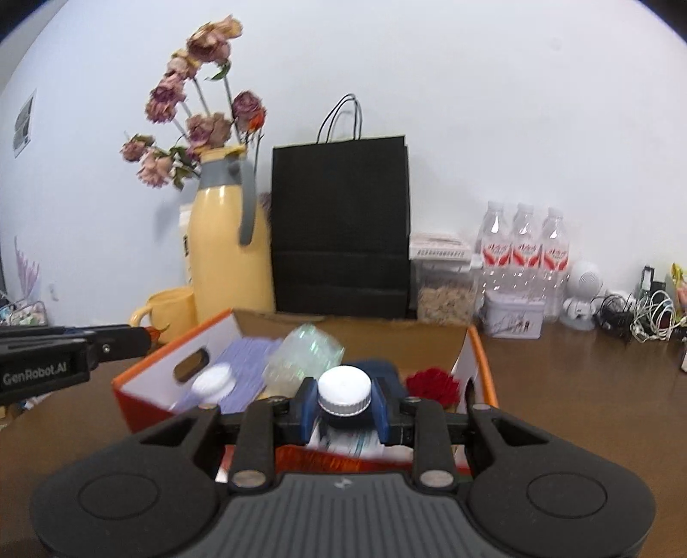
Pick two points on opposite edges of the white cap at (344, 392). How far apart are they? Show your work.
Real size ≈ 2.4 cm
Edges: (344, 365), (344, 416)
Size in the image = 416 - 365 = 51 px
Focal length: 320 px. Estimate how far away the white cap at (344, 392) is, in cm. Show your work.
Distance = focal length * real size / size in the image = 320 * 2.4 / 51 = 15.1 cm
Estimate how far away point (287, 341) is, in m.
0.260
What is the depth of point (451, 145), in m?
0.535
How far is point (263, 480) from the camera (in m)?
0.056
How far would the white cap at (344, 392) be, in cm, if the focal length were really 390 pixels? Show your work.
Distance = focal length * real size / size in the image = 390 * 2.4 / 51 = 18.4 cm
